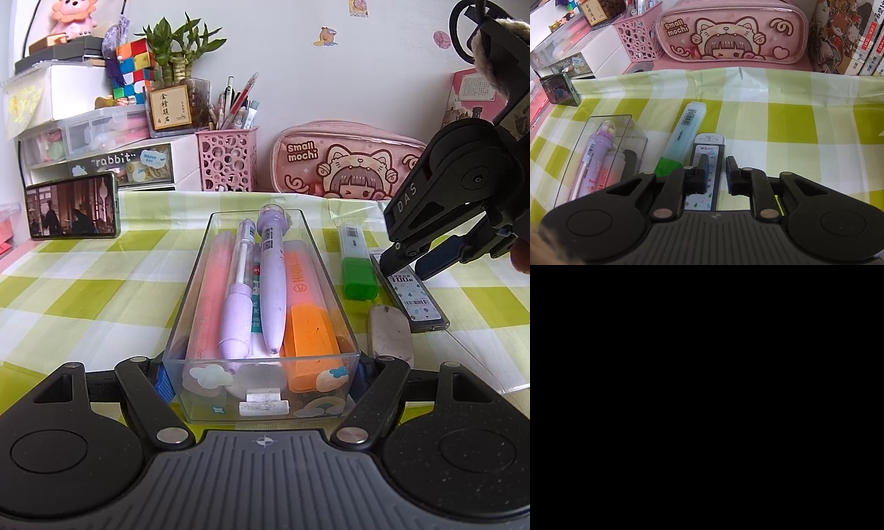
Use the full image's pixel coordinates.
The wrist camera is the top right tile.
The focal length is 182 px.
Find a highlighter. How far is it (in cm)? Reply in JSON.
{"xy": [685, 129], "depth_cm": 18.7}
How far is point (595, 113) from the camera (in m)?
0.250
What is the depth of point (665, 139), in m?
0.198
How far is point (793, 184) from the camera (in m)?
0.075
